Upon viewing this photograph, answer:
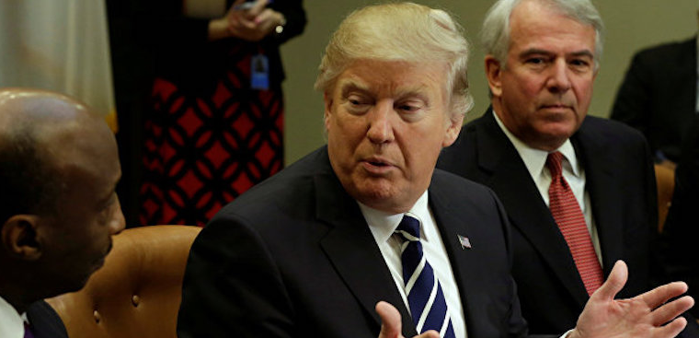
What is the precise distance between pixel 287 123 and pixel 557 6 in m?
4.23

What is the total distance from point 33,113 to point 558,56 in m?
1.79

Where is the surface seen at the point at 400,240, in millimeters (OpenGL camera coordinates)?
(91, -128, -2236)

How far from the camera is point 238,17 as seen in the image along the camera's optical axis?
180 inches

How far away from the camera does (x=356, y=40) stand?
216 centimetres

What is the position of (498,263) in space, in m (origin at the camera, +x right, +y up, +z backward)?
(0.28, -0.18, -2.39)

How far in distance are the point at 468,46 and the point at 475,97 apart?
4.56 metres

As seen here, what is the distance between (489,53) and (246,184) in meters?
1.97

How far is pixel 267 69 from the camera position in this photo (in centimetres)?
488

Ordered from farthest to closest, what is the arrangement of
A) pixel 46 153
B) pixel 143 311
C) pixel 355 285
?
pixel 143 311 > pixel 355 285 > pixel 46 153

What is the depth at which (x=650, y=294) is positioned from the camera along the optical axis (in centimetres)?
211

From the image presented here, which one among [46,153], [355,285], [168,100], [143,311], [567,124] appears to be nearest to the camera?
[46,153]

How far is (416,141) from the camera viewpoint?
2187 mm

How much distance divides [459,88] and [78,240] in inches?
37.6

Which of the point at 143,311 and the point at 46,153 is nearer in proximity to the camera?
the point at 46,153

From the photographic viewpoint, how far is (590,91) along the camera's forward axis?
3.10m

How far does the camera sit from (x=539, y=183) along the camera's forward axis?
9.91 ft

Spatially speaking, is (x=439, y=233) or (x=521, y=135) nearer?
(x=439, y=233)

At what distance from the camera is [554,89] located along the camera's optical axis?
9.83ft

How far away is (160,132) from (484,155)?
6.59 feet

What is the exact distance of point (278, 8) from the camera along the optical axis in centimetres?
494

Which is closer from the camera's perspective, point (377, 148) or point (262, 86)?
point (377, 148)

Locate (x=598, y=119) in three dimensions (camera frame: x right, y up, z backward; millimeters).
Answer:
(651, 130, -3277)
